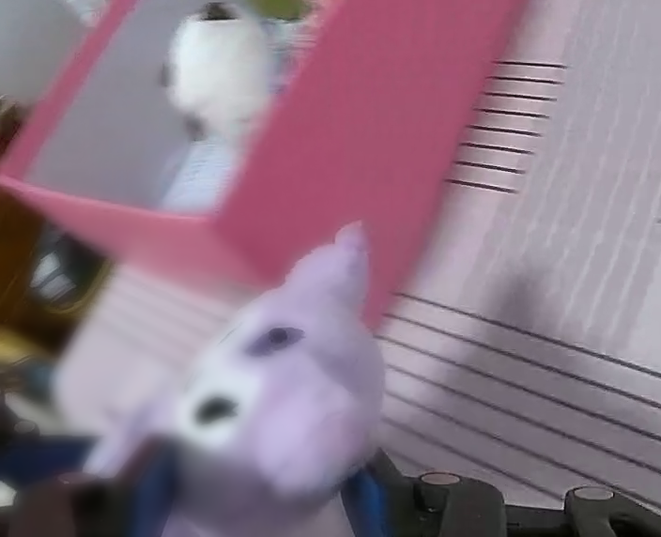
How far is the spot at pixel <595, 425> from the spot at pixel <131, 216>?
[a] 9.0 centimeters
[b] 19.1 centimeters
[b]
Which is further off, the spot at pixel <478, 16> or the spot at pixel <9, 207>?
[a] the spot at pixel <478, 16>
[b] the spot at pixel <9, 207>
[b]
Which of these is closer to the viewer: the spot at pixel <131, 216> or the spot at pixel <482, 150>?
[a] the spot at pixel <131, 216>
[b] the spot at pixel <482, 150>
[a]
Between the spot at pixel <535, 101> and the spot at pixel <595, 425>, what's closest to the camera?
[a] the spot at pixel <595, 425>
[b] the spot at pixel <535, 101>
[a]
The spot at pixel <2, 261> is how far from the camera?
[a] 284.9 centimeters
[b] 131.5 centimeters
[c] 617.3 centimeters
[b]
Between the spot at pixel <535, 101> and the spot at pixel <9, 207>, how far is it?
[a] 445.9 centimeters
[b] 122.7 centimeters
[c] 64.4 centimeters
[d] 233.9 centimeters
[b]
